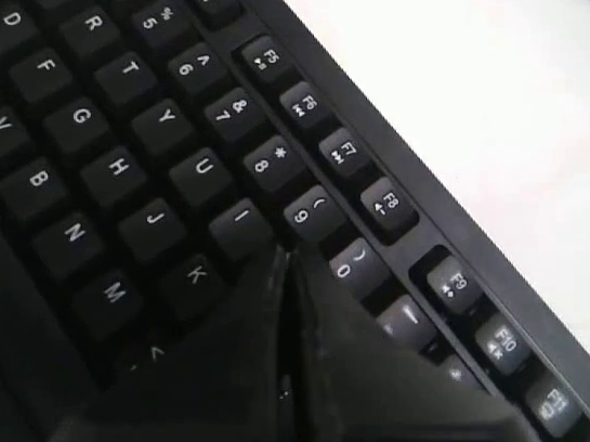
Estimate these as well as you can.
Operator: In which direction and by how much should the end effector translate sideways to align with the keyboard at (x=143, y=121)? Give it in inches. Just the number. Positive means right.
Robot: -1.6
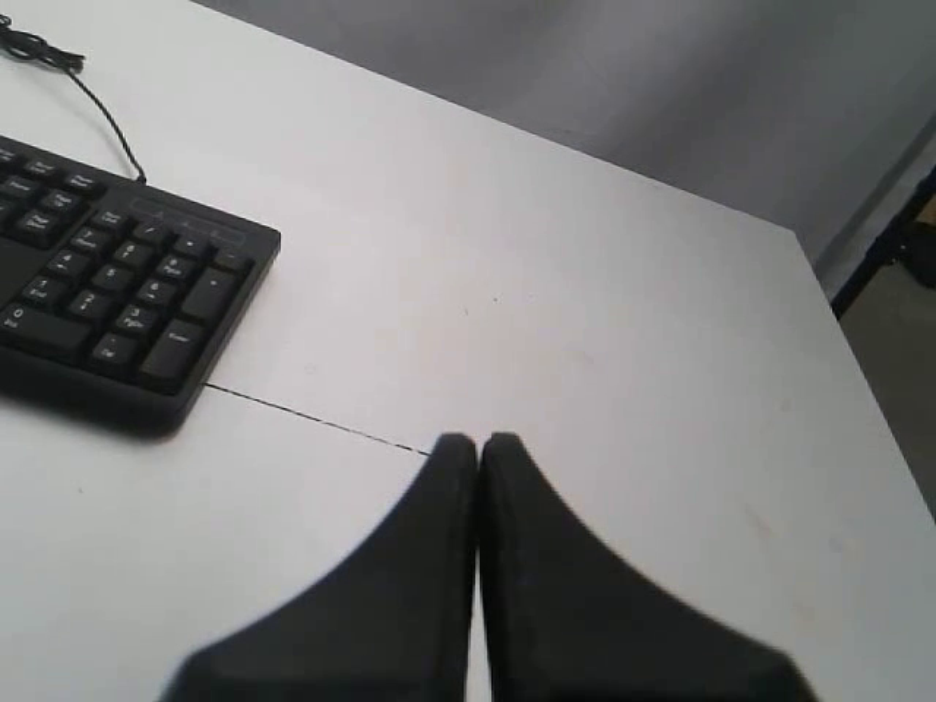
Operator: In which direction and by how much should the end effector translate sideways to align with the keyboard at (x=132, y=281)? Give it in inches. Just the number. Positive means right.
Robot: -5.7
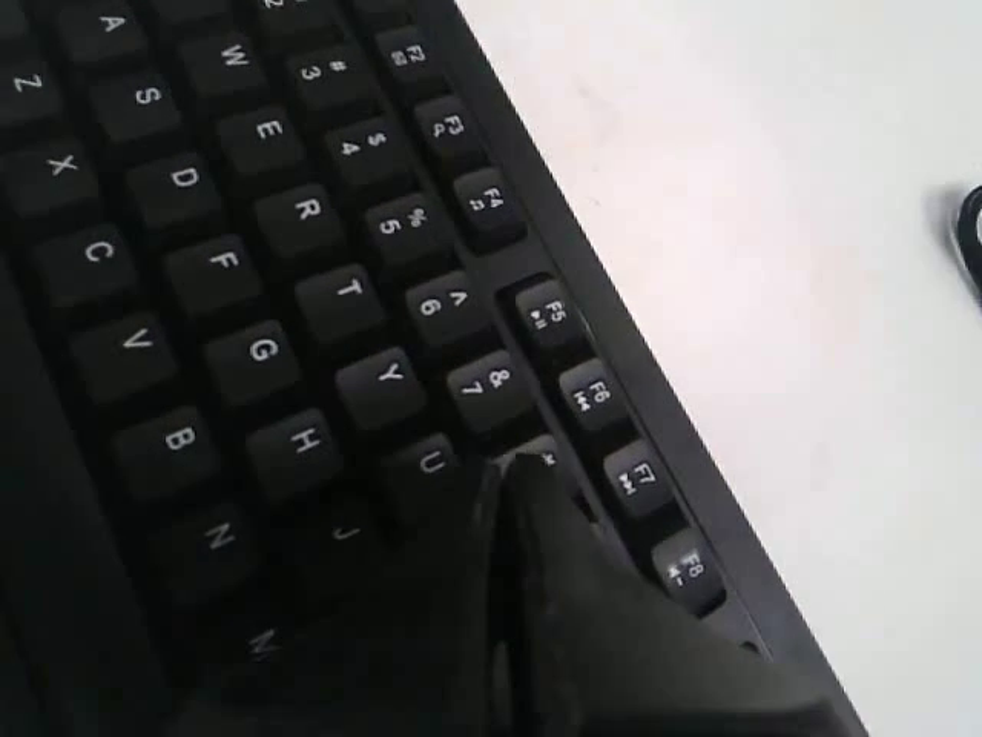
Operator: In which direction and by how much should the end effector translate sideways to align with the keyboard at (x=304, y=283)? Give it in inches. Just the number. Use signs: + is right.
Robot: -1.5
